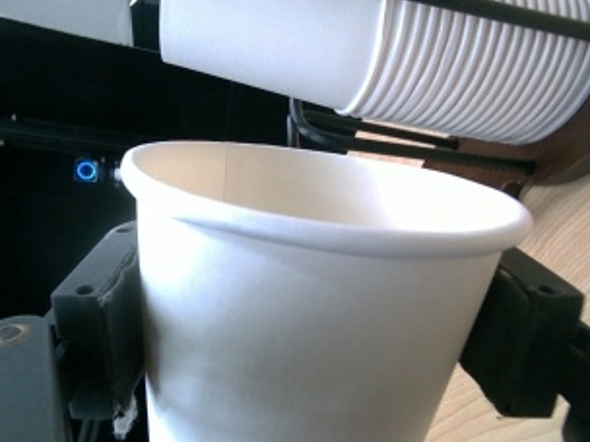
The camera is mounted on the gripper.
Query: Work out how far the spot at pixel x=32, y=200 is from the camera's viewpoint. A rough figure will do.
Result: 132 cm
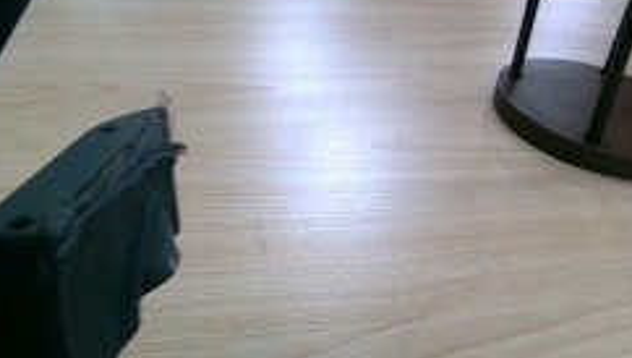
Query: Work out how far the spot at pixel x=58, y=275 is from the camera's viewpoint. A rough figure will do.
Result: 7 cm
